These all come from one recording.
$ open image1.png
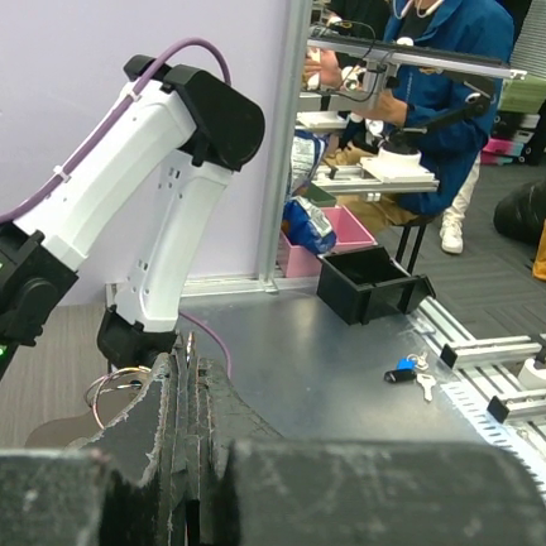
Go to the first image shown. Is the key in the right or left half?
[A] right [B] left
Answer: [A] right
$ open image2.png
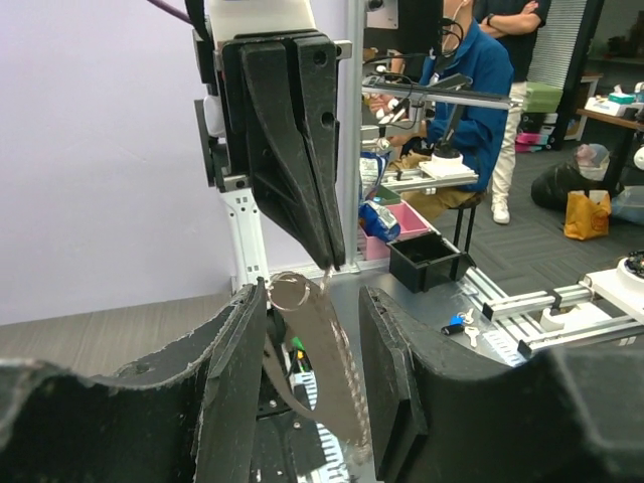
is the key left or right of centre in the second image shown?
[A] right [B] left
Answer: [A] right
